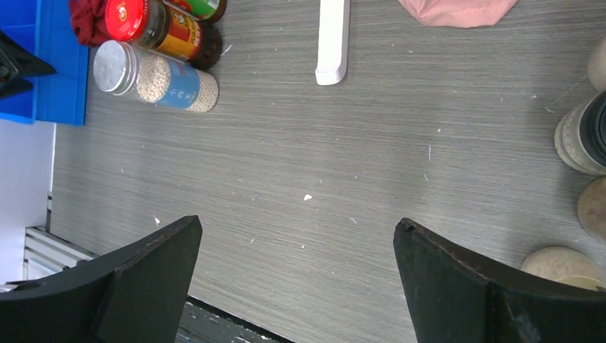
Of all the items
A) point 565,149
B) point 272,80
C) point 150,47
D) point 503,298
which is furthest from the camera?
point 272,80

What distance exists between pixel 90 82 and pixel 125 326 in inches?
26.79

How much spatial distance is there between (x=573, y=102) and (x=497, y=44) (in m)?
0.087

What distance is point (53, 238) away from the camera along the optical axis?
2.274 feet

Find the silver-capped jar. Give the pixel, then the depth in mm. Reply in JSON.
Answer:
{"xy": [154, 76], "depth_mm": 390}

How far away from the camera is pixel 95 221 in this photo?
24.73 inches

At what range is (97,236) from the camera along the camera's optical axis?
62.5cm

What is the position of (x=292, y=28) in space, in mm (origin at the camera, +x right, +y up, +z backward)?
(-14, 182, -434)

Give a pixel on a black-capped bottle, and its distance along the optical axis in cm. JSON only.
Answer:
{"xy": [598, 133], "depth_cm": 21.1}

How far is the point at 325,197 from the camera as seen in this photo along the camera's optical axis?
0.414 meters

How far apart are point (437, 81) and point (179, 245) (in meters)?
0.321

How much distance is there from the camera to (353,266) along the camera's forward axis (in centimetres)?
39.8

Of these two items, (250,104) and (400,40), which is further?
(250,104)

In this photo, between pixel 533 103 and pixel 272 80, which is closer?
pixel 533 103

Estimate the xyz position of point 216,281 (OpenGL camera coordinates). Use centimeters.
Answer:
(-12.8, -16.3, -49.4)

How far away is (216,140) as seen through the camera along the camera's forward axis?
492 mm

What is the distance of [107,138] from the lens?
60.8 cm

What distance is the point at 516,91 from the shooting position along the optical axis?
1.060 feet

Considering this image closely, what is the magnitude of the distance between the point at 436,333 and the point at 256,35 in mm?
440
